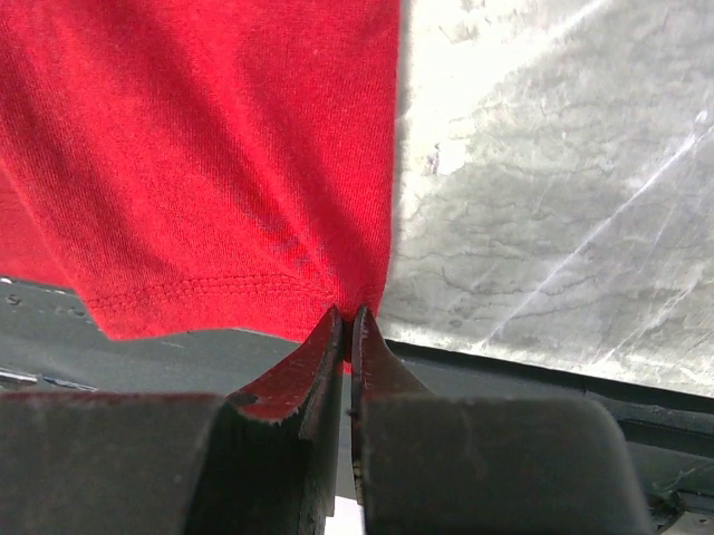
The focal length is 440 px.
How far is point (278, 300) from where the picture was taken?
15.0 cm

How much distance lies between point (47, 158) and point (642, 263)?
183 mm

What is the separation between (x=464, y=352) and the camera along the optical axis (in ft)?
0.523

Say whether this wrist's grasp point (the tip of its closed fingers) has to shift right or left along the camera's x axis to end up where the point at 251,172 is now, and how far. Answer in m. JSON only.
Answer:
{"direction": "left", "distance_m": 0.029}

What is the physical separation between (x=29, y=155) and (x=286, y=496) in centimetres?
13.7

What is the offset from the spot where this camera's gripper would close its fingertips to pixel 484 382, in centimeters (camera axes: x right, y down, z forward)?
(5.0, 2.6, 1.5)

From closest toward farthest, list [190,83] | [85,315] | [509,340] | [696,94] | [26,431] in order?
1. [26,431]
2. [696,94]
3. [190,83]
4. [509,340]
5. [85,315]

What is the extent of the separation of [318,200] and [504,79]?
0.190 feet

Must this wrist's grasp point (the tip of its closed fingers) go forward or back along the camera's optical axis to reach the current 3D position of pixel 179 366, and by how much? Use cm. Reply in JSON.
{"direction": "forward", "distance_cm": 4.8}

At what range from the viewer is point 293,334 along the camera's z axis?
0.160 meters

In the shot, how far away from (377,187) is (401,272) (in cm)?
3.2

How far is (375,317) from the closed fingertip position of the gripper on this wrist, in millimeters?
10

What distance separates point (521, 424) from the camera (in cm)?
3.3

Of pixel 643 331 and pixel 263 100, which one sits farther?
pixel 643 331

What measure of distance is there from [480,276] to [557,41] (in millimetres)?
68

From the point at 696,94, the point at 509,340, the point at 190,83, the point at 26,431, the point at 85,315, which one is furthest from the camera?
the point at 85,315

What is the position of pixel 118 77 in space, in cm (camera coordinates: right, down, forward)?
(-6.8, -5.2, 12.0)

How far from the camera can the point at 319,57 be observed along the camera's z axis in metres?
0.108

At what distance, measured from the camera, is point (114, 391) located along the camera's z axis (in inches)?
8.49

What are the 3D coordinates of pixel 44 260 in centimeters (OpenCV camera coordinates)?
(-12.5, -0.2, 16.9)

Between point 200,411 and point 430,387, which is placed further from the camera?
point 430,387

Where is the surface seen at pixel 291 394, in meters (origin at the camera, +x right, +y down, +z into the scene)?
(-0.013, 0.023, 0.079)

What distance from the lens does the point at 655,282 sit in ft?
0.415

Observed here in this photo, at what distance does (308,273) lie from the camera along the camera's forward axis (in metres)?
0.140

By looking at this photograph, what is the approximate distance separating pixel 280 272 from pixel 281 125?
4.8 cm

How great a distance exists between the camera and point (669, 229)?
0.381 feet

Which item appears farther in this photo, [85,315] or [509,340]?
[85,315]
